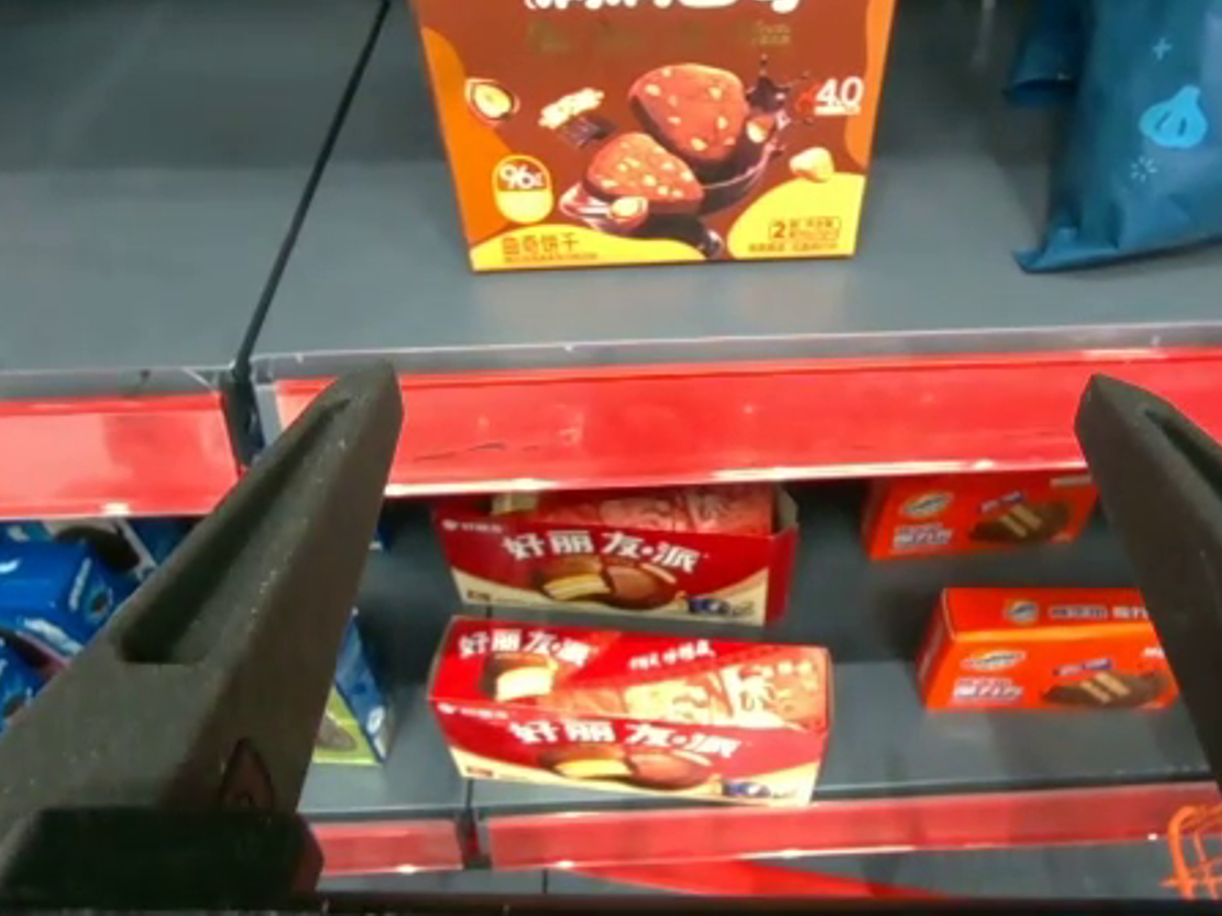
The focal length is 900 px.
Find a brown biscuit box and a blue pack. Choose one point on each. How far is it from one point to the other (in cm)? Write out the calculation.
Brown biscuit box: pixel (660, 64), depth ≈ 25.8 cm
Blue pack: pixel (34, 591), depth ≈ 55.9 cm
Offset in the image plane ≈ 45.5 cm
Depth offset = 55.9 - 25.8 = 30.1 cm
Total distance = sqrt(offset in the image plane^2 + depth offset^2) = sqrt(45.5^2 + 30.1^2) = 54.6 cm
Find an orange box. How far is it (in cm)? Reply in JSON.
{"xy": [1029, 646], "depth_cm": 59.0}
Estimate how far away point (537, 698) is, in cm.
54.3
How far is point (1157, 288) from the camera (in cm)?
30.6
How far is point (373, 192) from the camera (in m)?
0.35
